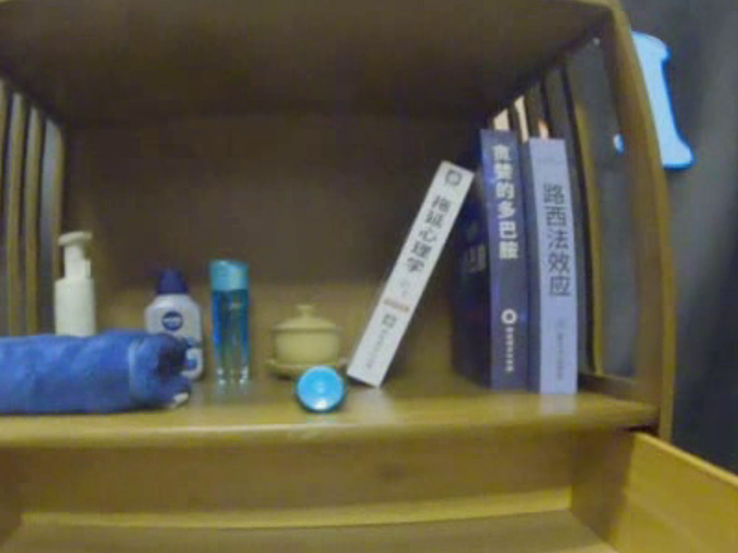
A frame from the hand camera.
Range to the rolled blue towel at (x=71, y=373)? 0.387 m
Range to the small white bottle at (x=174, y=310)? 0.616 m
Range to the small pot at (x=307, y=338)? 0.604 m
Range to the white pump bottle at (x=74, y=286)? 0.577 m
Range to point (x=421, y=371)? 0.686 m
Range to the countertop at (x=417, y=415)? 0.391 m
